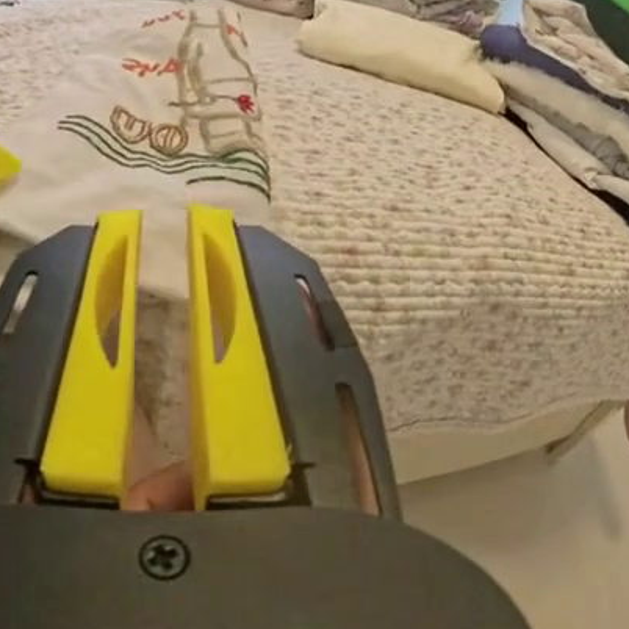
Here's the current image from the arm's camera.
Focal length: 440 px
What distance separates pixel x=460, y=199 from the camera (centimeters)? 42.4 cm.
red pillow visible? No.
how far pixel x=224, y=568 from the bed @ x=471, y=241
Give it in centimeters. 38.3 cm.
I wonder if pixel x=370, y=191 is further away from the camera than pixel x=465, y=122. No.
